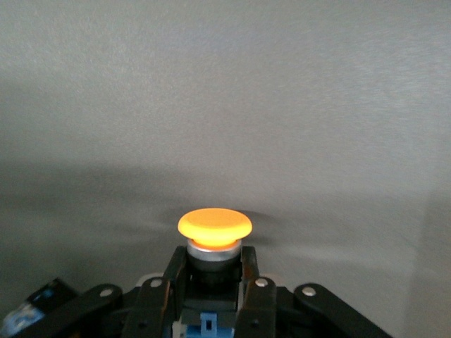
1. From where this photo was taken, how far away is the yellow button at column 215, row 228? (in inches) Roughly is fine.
6
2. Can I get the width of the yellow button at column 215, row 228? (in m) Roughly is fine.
0.04
